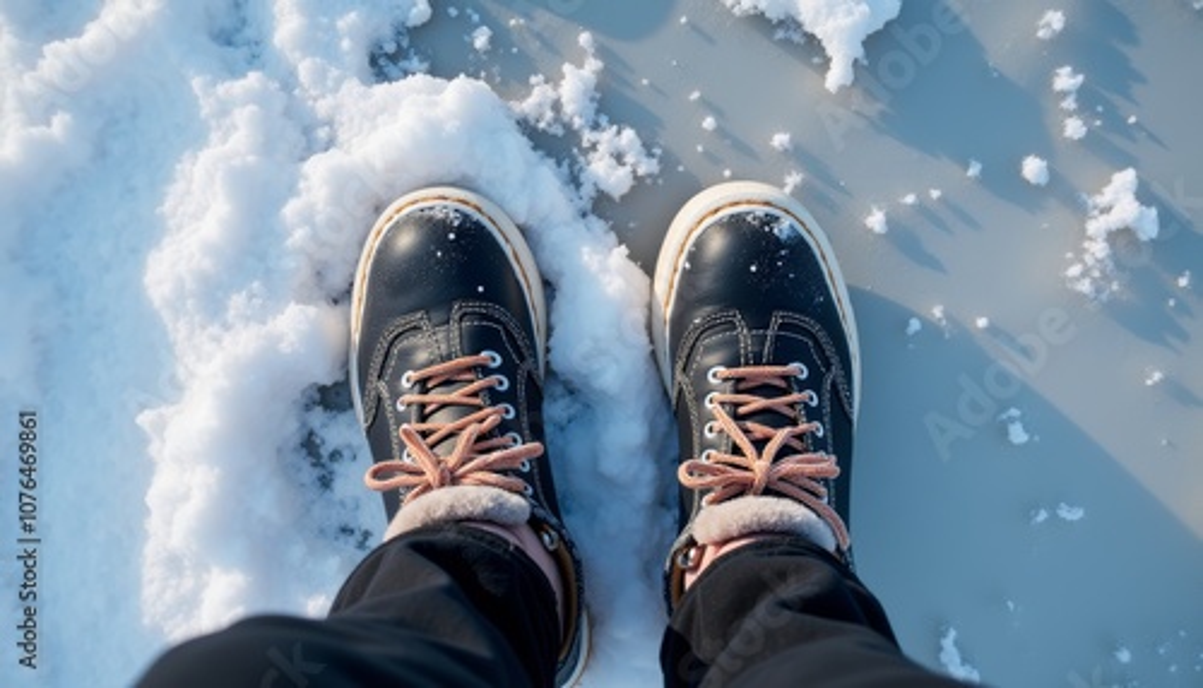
**Question:** Estimate the camera's range to the white fleece boot cuff near column 460, row 508. [centimetres]
**Answer:** Roughly 69.9 cm.

**Question:** What's the distance from my viewpoint to the snow chunk near column 595, row 133 (centimetres)?
**Answer:** Roughly 79.1 cm.

**Question:** How far is the boot tongue near column 448, row 414 from me, looking through this camera (centimetres)?
**Answer:** Roughly 77.0 cm.

